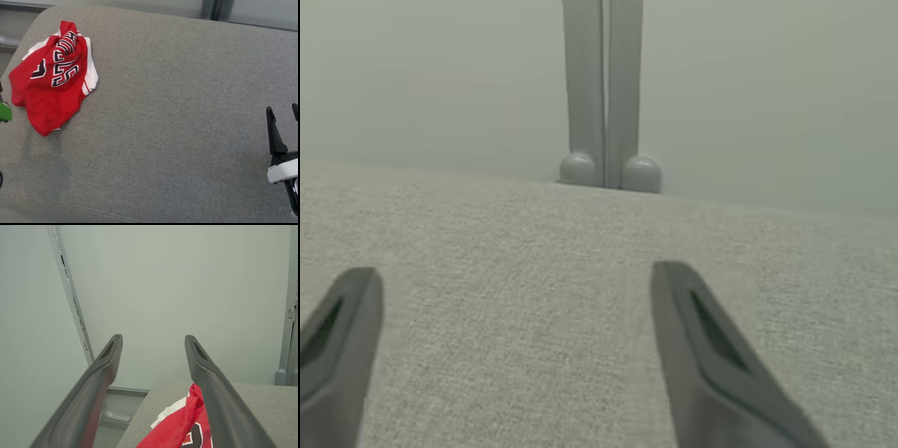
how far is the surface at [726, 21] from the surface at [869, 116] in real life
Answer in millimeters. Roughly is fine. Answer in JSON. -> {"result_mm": 153}
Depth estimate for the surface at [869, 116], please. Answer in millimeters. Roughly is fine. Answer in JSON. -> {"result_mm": 640}
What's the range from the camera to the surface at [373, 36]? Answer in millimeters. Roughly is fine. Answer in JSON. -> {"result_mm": 705}
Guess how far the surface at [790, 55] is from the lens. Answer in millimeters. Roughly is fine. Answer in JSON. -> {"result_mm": 628}
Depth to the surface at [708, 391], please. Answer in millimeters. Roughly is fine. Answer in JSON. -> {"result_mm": 86}
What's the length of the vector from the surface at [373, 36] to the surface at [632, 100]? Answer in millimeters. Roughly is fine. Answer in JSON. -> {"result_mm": 290}
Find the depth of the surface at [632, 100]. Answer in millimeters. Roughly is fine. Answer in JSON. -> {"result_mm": 682}
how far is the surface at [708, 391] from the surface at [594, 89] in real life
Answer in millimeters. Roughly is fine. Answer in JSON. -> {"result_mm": 620}
